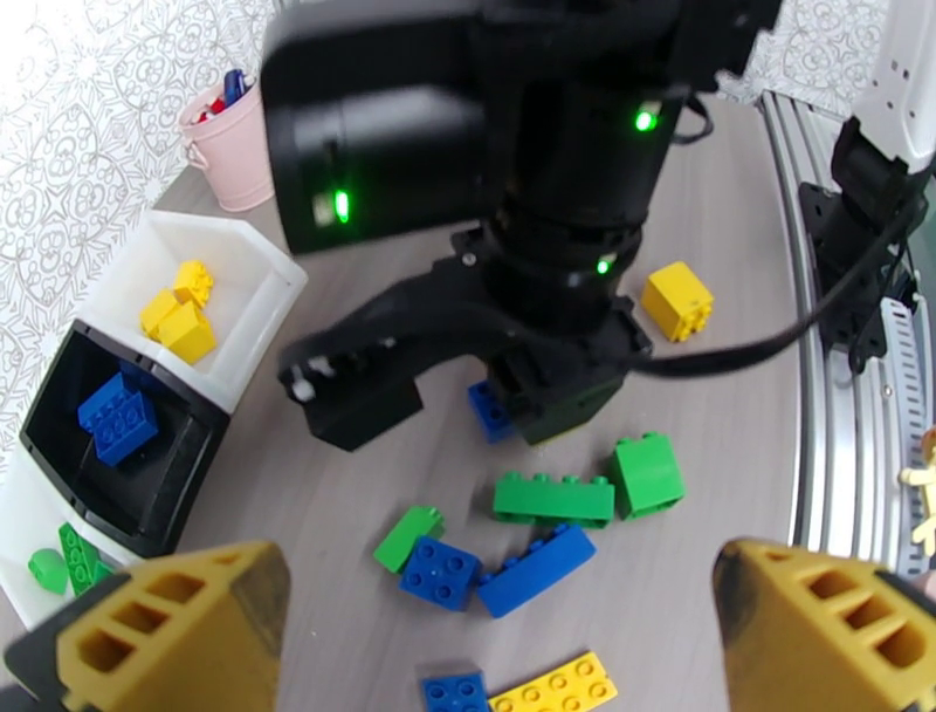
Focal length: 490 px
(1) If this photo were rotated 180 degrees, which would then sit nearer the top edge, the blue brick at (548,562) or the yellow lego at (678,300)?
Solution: The blue brick.
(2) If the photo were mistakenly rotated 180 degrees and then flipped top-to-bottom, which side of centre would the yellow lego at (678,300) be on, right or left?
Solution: Left.
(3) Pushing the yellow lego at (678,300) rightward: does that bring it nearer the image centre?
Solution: No.
